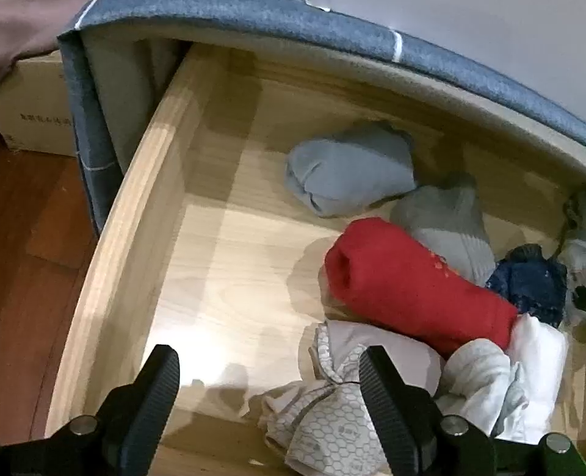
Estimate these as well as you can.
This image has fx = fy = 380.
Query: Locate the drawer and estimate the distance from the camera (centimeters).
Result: 128,257, 15.3 centimetres
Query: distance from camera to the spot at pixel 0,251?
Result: 50.0 centimetres
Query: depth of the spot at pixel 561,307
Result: 23.3 centimetres
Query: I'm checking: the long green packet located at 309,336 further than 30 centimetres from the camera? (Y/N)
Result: not in the image
